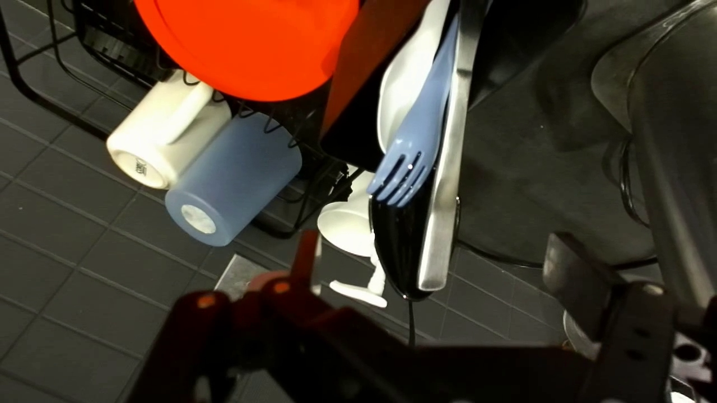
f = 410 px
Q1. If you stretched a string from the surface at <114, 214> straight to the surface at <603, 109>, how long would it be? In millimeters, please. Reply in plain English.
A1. Best guess: 476 mm.

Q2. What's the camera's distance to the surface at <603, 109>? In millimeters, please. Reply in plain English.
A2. It's roughly 350 mm from the lens.

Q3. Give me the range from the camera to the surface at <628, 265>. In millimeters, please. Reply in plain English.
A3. Roughly 497 mm.

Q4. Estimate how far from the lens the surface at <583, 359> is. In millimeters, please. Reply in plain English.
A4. Its depth is about 91 mm.

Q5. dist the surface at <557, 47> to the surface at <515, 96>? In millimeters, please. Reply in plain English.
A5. 56 mm or so.

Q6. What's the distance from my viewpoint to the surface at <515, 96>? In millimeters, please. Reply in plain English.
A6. 368 mm or so.

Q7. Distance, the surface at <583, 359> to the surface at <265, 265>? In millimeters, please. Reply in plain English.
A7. 405 mm

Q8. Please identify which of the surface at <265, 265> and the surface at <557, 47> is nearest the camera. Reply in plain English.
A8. The nearer one is the surface at <557, 47>.

